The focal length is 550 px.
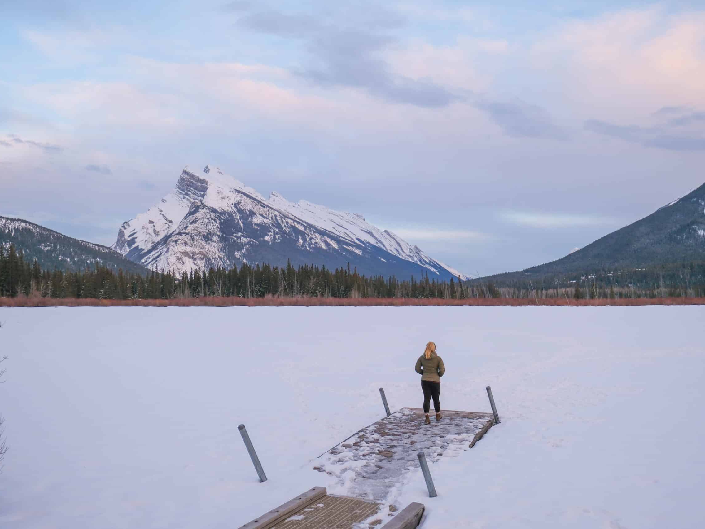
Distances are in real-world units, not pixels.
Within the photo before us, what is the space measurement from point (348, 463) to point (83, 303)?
58.1 m

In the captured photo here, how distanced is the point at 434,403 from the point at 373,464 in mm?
3589

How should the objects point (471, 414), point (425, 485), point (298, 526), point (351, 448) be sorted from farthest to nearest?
1. point (471, 414)
2. point (351, 448)
3. point (425, 485)
4. point (298, 526)

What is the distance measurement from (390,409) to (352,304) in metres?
53.9

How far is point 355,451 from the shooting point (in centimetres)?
1135

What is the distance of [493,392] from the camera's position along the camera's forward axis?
17.9 m

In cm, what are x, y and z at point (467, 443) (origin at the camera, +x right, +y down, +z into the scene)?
(250, 388, 1193)

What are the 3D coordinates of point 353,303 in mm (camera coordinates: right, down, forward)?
(150, 5017, 69946)

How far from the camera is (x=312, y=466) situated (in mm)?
10742

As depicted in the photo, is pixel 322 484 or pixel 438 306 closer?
pixel 322 484

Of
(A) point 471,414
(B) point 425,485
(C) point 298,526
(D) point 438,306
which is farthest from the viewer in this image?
(D) point 438,306

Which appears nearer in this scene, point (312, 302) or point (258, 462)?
point (258, 462)

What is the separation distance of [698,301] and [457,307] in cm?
2545

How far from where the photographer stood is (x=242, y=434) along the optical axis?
33.2 ft

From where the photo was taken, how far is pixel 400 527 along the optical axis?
291 inches

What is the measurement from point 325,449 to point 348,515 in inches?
163

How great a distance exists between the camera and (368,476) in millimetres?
9924

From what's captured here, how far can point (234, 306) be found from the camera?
62.1 metres

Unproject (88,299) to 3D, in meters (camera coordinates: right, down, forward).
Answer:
(-30.39, 4.04, 64.38)

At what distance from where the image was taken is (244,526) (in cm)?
752

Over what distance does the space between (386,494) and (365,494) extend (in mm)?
331

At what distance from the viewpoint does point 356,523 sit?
7.83 meters

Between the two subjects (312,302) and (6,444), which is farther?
(312,302)
